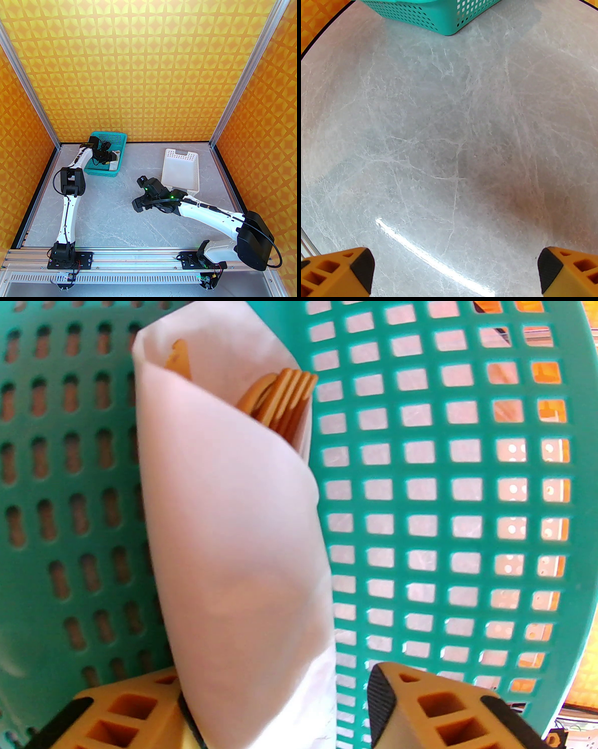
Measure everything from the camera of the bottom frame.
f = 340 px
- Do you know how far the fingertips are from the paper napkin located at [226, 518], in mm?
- About 52 mm straight-line.
